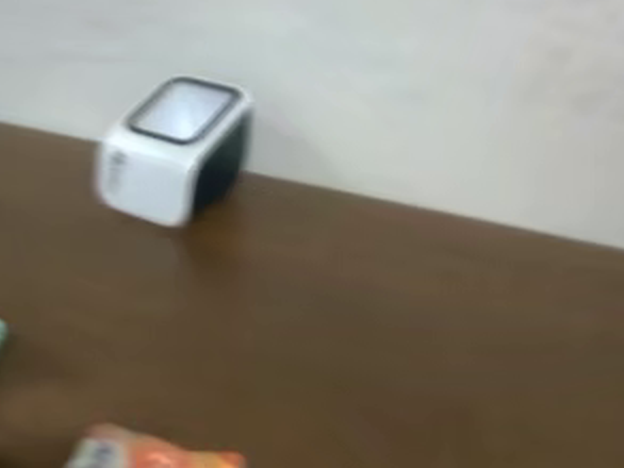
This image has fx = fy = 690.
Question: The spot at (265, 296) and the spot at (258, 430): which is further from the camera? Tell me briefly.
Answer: The spot at (265, 296).

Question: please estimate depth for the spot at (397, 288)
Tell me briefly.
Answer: Roughly 51.4 cm from the viewpoint.

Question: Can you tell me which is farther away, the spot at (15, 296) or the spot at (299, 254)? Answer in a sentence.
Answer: The spot at (299, 254) is the more distant one.

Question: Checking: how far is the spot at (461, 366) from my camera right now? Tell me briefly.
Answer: Looks like 43.7 cm.

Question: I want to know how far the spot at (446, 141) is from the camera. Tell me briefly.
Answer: Approximately 61.1 cm.

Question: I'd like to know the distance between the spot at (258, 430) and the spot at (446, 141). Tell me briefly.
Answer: About 33.9 cm.

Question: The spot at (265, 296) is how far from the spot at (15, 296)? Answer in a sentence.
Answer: It's about 16.9 cm.

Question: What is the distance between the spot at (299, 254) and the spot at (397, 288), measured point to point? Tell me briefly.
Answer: Somewhere around 8.1 cm.

